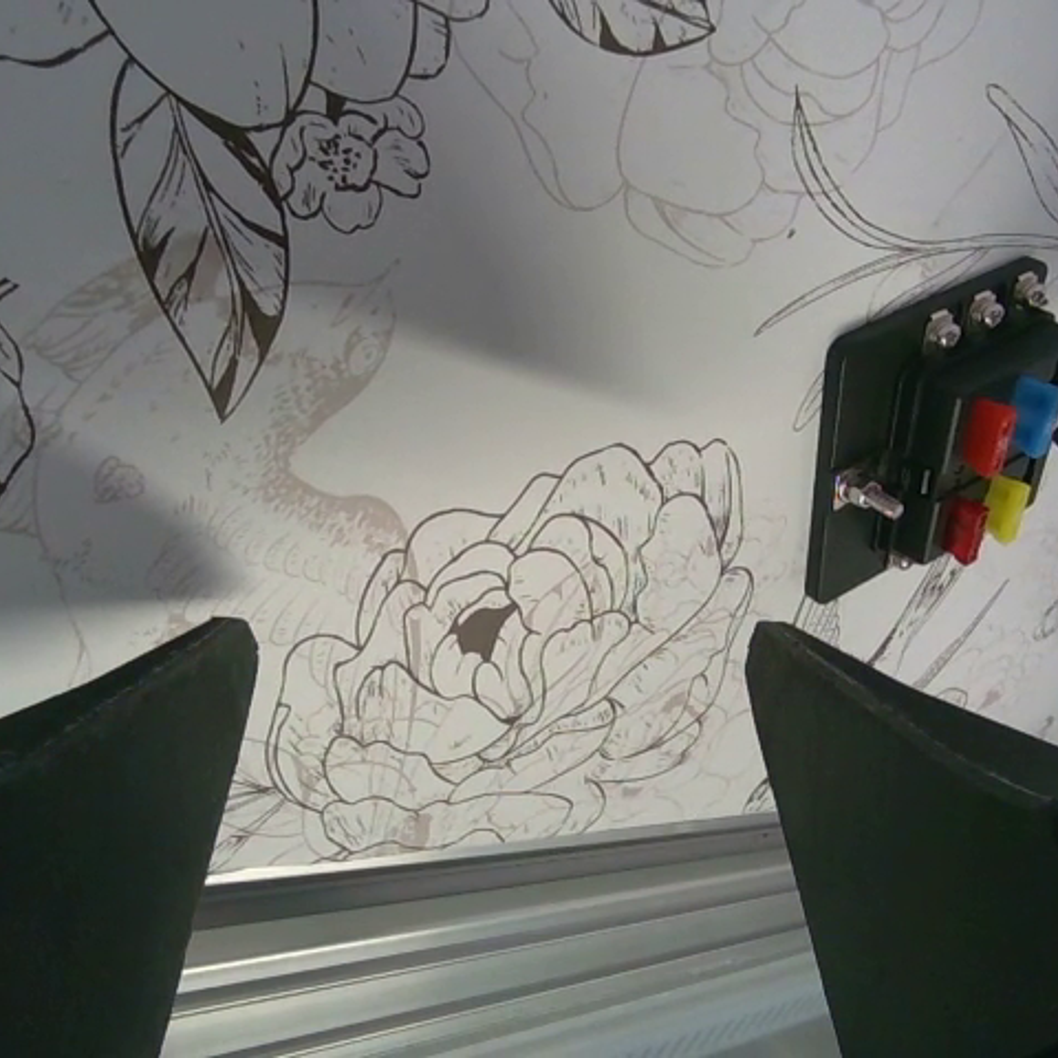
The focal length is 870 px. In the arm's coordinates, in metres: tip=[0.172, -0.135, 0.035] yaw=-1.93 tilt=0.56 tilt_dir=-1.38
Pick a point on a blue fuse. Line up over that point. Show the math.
Blue fuse: pixel (1037, 402)
Spot straight below the gripper: (397, 541)
Offset right in the image ~ 0.154 m
Offset up in the image ~ 0.008 m
Image right, in the arm's axes = (cos(yaw), sin(yaw)) = (cos(-1.93), sin(-1.93)) = (-0.352, -0.936)
Image up, in the arm's axes = (-sin(yaw), cos(yaw)) = (0.936, -0.352)
Move = offset right * image right + offset up * image up = 0.154 * (-0.352, -0.936) + 0.008 * (0.936, -0.352) = (-0.047, -0.147) m
Goal = tip + move = (0.172, -0.135) + (-0.047, -0.147) = (0.125, -0.282) m
Distance to move = sqrt((-0.047)**2 + (-0.147)**2) = 0.154 m
Lined up before moving (within 0.02 m)? 0.154 >= 0.02, so no
